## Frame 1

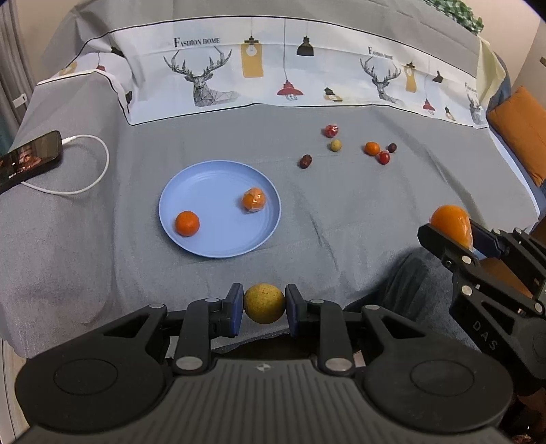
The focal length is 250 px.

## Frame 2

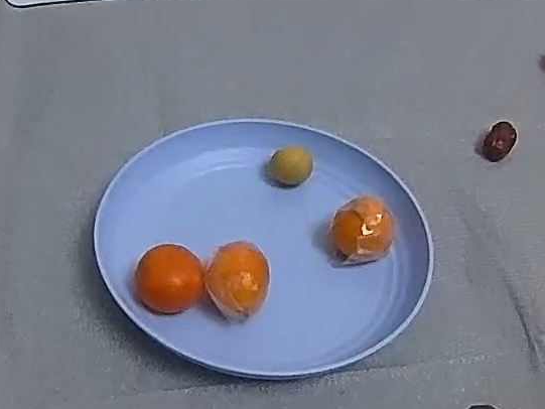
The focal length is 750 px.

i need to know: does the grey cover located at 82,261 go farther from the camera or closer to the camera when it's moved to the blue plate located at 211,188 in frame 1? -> farther
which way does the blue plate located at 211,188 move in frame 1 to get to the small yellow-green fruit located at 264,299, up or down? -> down
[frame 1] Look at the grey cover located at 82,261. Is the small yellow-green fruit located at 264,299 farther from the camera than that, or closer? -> closer
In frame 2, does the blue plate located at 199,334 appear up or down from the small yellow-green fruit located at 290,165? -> down
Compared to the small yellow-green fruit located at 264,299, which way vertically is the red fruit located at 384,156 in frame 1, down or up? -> up
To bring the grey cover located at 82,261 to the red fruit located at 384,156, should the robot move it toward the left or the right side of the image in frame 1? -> right
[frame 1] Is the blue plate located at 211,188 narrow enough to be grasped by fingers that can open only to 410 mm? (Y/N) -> Y
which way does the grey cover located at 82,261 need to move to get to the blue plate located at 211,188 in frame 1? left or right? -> right
